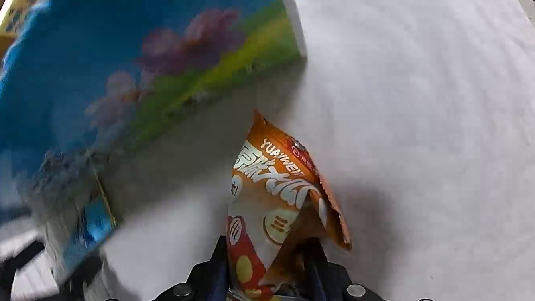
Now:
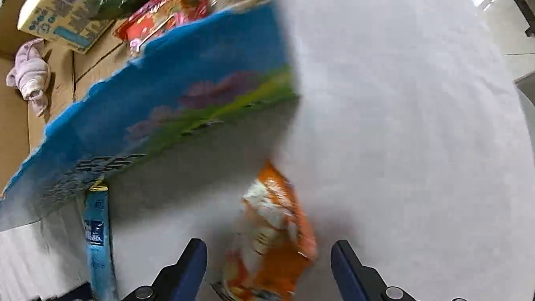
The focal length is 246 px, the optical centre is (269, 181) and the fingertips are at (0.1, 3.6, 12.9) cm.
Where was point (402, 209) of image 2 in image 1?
[440, 183]
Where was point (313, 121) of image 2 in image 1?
[325, 86]
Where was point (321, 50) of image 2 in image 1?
[329, 3]
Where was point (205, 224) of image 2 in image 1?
[210, 214]
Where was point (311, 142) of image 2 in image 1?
[325, 110]
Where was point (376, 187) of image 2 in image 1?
[409, 158]
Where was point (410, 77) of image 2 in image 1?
[433, 31]
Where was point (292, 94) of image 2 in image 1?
[295, 55]
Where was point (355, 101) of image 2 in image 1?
[373, 59]
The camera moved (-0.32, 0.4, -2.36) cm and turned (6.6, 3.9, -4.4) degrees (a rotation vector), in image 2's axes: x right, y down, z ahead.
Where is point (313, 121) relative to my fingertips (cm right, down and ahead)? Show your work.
In image 1: (325, 86)
Lens distortion: small
With the camera's turn undone = (325, 86) rotated by (-6.6, -3.9, 4.4) degrees = (312, 122)
Parallax in x = 312 - 313 = -1 px, too small to triangulate
Depth ≈ 14.1 cm
Right of the camera ≈ 2.6 cm
Down from the camera ≈ -3.6 cm
Offset = (right, down, depth) - fingertips = (2.6, -3.6, 14.1) - (0.1, 3.6, 12.9) = (2.5, -7.2, 1.2) cm
If I closed now, would that point be between the fingertips? no
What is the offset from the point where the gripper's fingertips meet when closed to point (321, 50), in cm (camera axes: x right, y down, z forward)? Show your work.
In image 1: (329, 3)
Lens distortion: too large to triangulate
Depth ≈ 13.9 cm
Right of the camera ≈ 3.4 cm
Down from the camera ≈ -8.5 cm
Offset = (right, down, depth) - fingertips = (3.4, -8.5, 13.9) - (0.1, 3.6, 12.9) = (3.3, -12.1, 1.0) cm
If I closed now, would that point be between the fingertips? no
